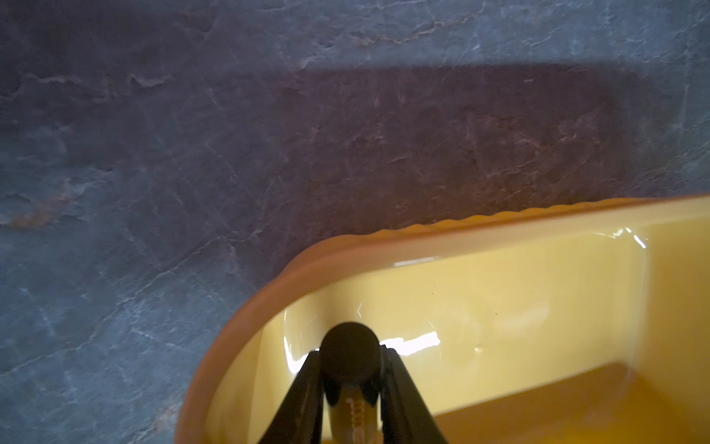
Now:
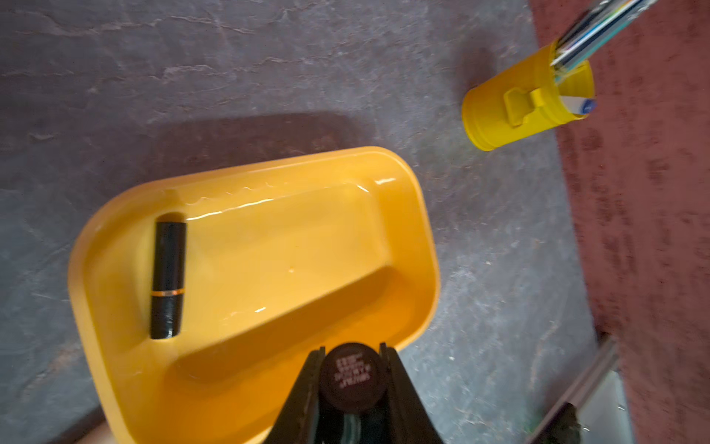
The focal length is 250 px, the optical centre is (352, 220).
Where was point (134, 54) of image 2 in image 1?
out of view
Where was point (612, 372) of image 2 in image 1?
out of view
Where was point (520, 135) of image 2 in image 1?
out of view
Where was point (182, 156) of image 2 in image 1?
[345, 135]
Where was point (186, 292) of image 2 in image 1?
hidden
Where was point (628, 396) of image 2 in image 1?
out of view
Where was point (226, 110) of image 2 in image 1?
[428, 49]
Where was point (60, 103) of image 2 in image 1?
[174, 19]
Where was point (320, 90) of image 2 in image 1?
[603, 13]
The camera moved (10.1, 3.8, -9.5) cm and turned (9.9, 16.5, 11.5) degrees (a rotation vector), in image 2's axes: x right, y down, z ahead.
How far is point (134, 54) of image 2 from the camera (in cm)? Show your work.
Same point in image 1: out of view, so can't triangulate
Depth by eye ≈ 19.8 cm
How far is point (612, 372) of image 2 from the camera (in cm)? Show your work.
Same point in image 1: out of view, so can't triangulate
Depth by eye ≈ 53.2 cm
